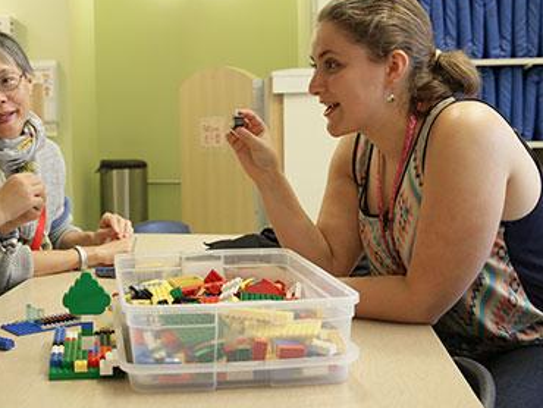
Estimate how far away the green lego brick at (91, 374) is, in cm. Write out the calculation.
Endpoints: (48, 374), (124, 372)
Physical size ≈ 11.0 cm
Size in pixels = √((124 - 48)² + (374 - 372)²) = 76 px
Focal length ≈ 740 px
Distance from the camera = focal length · physical size / size in pixels = 740 · 11.0 / 76 = 107.1 cm
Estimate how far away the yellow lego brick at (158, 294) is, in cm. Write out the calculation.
Endpoints: (147, 289), (173, 289)
Physical size ≈ 4.2 cm
Size in pixels = 173 - 147 = 26 px
Distance from the camera = focal length · physical size / size in pixels = 740 · 4.2 / 26 = 119.5 cm
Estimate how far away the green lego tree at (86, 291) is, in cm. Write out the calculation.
Endpoints: (97, 278), (69, 313)
Physical size ≈ 7.7 cm
Size in pixels = √((97 - 69)² + (313 - 278)²) = 45 px
Distance from the camera = focal length · physical size / size in pixels = 740 · 7.7 / 45 = 126.6 cm
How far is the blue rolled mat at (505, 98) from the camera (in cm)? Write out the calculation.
Endpoints: (507, 67), (508, 120)
Physical size ≈ 27.2 cm
Size in pixels = √((508 - 507)² + (120 - 67)²) = 53 px
Distance from the camera = focal length · physical size / size in pixels = 740 · 27.2 / 53 = 379.8 cm
